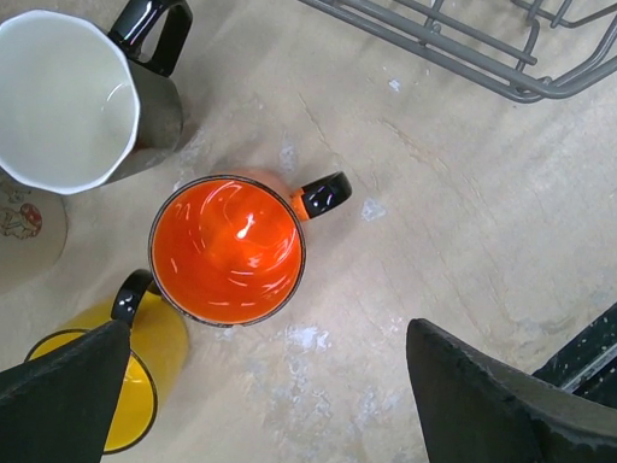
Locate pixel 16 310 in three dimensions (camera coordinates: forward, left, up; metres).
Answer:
(0.365, 0.236, -0.064)

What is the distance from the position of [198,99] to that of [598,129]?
10.71 inches

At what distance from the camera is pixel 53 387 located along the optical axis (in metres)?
0.097

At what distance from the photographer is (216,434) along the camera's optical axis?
382mm

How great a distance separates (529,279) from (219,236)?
0.228 metres

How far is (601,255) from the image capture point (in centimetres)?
33.9

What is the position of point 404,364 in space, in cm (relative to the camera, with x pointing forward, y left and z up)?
(36.2, -7.4, -10.4)

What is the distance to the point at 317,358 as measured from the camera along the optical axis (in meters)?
0.363

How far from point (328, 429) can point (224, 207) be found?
199mm

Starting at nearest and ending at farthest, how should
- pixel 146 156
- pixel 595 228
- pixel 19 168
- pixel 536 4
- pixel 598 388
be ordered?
pixel 19 168, pixel 146 156, pixel 536 4, pixel 595 228, pixel 598 388

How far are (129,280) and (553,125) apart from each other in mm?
295

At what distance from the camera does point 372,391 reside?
36.8 cm

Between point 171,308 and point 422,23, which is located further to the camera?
point 171,308

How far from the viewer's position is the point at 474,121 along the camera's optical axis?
323mm

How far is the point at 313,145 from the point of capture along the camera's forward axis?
33.0cm

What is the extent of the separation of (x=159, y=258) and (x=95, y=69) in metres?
0.133

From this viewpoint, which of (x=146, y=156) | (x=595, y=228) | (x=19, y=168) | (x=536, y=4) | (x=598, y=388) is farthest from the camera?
(x=598, y=388)

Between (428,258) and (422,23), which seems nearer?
(422,23)

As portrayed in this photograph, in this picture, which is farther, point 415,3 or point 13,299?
point 13,299

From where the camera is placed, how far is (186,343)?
356mm

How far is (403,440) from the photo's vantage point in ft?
1.234

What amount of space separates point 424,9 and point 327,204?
5.87 inches

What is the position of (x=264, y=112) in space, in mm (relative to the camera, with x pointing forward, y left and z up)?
(327, 31, 82)
